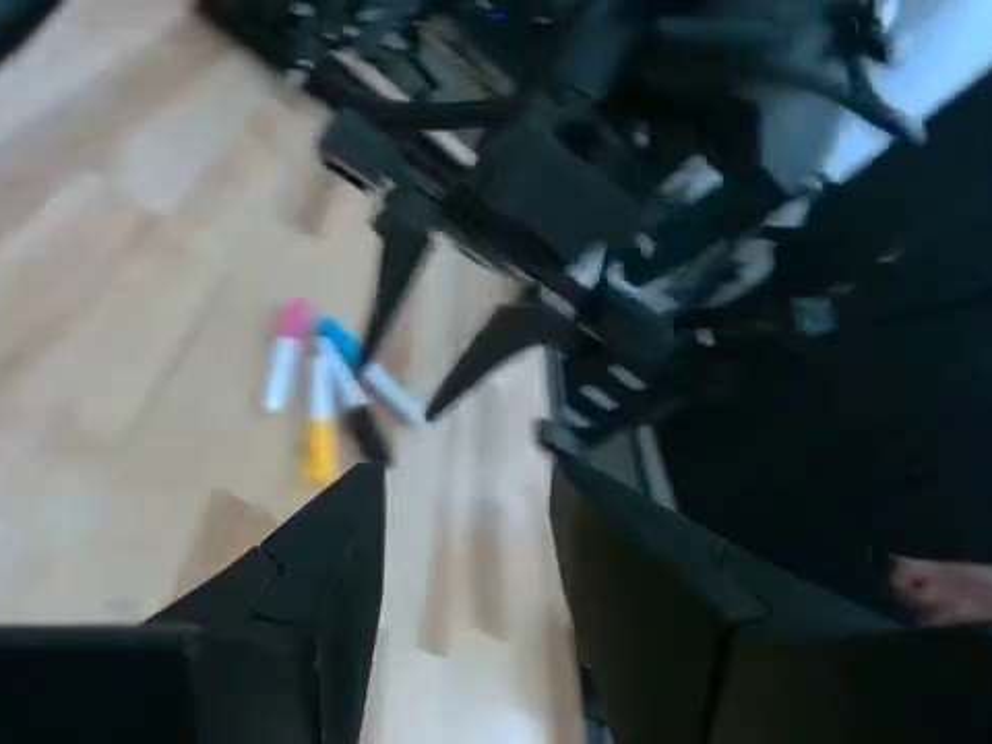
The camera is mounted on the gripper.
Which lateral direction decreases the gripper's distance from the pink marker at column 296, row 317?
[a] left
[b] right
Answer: [a] left
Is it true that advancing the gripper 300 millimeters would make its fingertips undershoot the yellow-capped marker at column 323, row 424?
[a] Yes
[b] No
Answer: [b] No
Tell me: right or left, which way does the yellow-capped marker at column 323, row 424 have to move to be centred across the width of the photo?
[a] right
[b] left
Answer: [a] right
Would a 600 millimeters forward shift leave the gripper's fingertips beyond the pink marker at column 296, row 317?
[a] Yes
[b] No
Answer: [a] Yes
